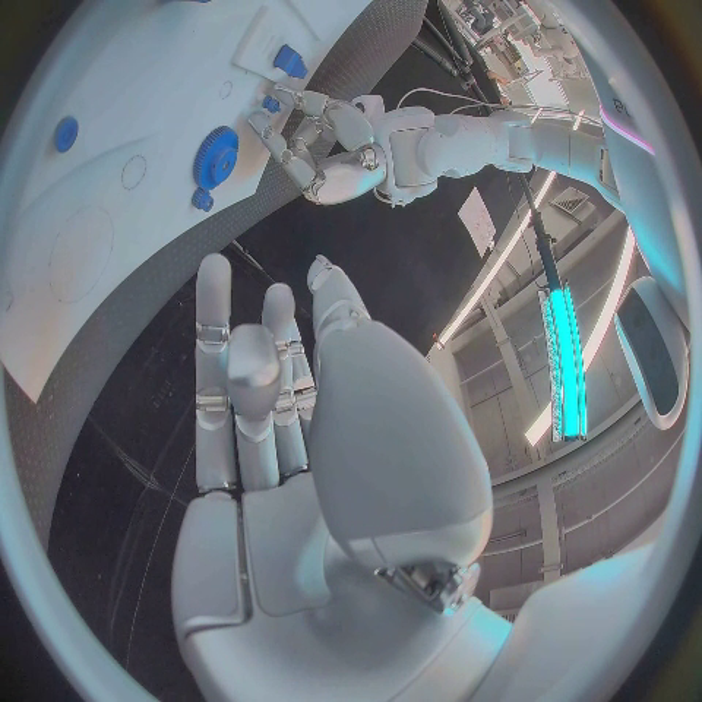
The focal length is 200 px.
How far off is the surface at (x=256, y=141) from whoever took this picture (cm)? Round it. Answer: The surface at (x=256, y=141) sits about 20 cm away.
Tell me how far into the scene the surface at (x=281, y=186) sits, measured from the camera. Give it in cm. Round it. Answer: The depth is 41 cm.
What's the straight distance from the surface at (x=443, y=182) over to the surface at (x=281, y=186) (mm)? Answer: Around 883 mm, point to point.
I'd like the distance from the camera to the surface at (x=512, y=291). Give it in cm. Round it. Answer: Looks like 240 cm.
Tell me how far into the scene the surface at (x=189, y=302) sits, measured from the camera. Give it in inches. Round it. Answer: Depth: 25 in.
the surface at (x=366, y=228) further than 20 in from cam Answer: Yes
